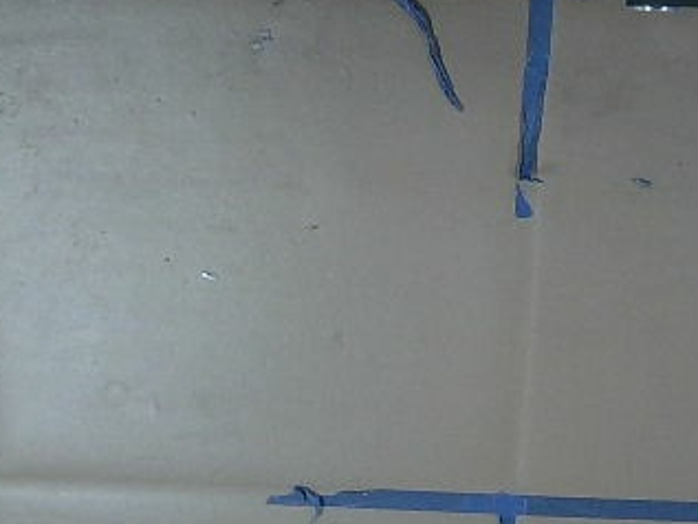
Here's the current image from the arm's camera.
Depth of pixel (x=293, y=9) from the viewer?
It's 17.2 in away.
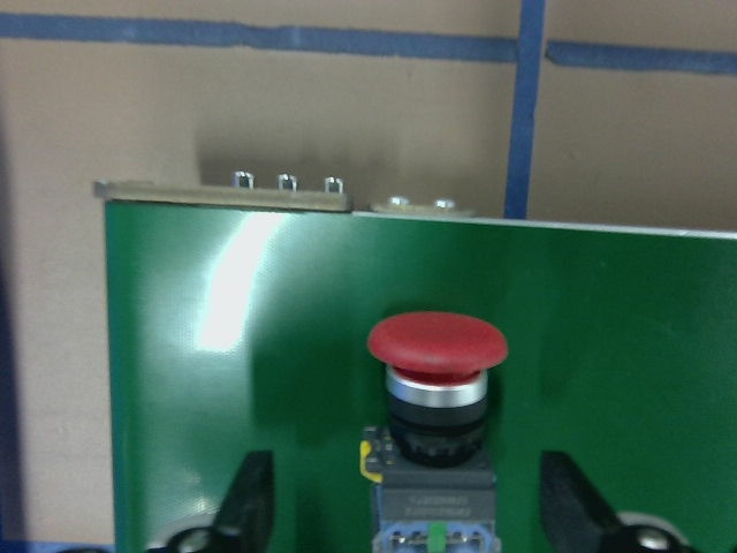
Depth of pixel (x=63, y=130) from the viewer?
It's 9.0 in away.
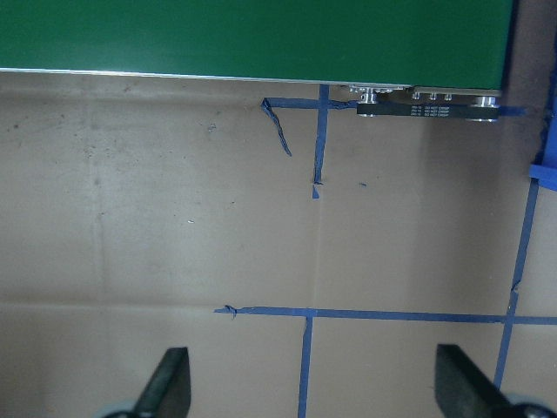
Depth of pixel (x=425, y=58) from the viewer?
It's 13.8 in away.
